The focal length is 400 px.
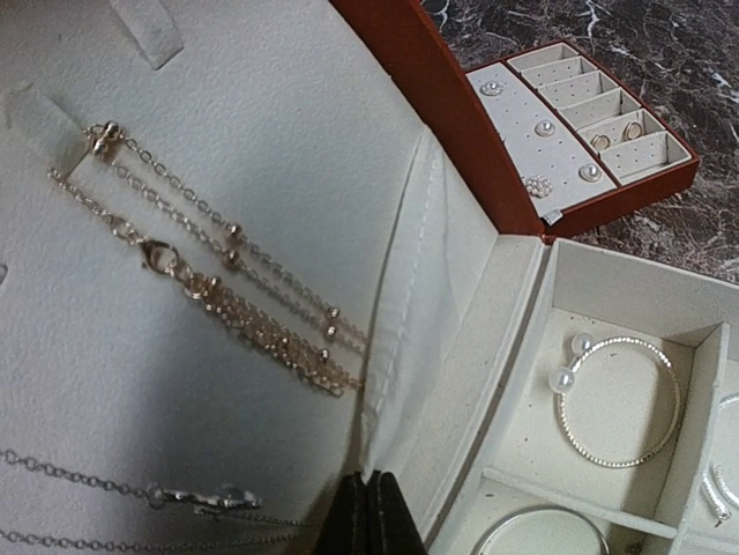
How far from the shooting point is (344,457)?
3.99 inches

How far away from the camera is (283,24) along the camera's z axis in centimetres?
7.5

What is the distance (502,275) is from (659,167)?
5.09 inches

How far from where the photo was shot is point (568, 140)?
19.7 centimetres

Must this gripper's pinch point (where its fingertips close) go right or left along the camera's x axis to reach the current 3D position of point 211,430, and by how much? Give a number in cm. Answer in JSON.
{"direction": "left", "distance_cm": 3.3}

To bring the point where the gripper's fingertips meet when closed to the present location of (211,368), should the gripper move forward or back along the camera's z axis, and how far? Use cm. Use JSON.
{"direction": "back", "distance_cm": 1.9}

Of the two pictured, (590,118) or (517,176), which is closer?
(517,176)

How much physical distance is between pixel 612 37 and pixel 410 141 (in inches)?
12.35

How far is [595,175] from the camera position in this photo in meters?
0.18

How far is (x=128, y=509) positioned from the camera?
0.198ft

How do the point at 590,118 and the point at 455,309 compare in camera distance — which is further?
the point at 590,118

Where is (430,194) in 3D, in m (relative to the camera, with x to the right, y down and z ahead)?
(0.021, -0.025, 0.116)

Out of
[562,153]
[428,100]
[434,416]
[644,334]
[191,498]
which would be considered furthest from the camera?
[562,153]

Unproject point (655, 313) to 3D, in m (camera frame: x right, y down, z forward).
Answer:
(0.126, 0.015, 0.136)

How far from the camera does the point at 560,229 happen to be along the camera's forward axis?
0.19 m

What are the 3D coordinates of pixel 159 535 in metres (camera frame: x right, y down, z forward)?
(-0.043, 0.055, 0.065)

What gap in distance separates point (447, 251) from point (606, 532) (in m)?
0.14

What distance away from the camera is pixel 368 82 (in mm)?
95

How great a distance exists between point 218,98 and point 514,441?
0.17 m

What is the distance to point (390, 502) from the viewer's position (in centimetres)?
7.4

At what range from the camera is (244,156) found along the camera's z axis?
0.07m

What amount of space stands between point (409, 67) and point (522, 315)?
0.304ft

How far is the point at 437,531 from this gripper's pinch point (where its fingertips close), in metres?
0.05

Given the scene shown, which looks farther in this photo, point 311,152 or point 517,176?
point 517,176

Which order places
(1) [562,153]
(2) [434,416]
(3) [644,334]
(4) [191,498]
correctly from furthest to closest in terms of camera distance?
(1) [562,153], (3) [644,334], (2) [434,416], (4) [191,498]

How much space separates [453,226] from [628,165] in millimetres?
132

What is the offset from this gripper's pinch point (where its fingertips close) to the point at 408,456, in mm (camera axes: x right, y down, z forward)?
(14, 4, 29)
